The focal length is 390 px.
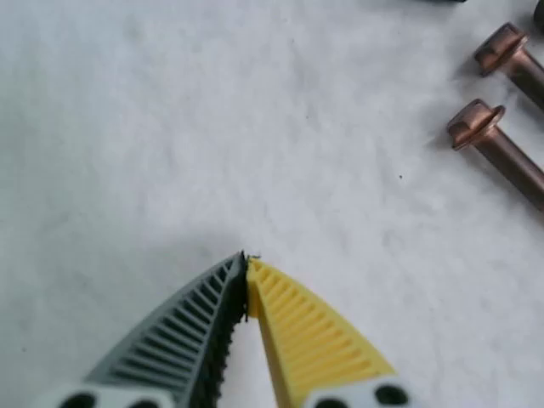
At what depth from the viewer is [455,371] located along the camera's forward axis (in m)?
0.126

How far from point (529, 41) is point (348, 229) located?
92 millimetres

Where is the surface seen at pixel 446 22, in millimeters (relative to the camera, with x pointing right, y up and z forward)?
(63, 62, 135)

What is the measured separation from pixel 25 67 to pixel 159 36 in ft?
0.159

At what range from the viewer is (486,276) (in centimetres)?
12.9

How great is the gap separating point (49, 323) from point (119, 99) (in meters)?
0.080

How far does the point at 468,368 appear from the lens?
127mm

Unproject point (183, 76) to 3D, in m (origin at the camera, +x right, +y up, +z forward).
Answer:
(-0.029, 0.043, 0.135)

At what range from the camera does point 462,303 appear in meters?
0.127

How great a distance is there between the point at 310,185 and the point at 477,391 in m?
0.087

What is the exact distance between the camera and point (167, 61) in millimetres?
136

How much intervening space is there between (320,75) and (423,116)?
38 mm

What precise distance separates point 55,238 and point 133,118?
0.048 meters

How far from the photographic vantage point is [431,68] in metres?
0.133

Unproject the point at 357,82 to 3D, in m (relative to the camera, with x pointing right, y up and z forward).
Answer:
(0.032, 0.040, 0.133)

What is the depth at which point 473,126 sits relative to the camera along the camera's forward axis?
0.410 feet

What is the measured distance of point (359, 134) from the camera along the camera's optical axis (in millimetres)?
132

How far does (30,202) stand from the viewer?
13.2 cm
